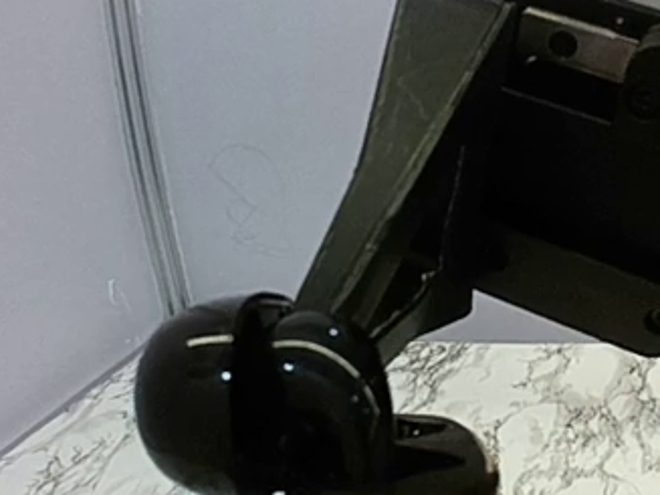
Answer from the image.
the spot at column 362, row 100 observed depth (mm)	794
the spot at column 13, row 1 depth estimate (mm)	724
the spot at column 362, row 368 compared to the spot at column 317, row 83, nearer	spot at column 362, row 368
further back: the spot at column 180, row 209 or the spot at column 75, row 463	spot at column 180, row 209
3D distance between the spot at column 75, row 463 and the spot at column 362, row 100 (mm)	520
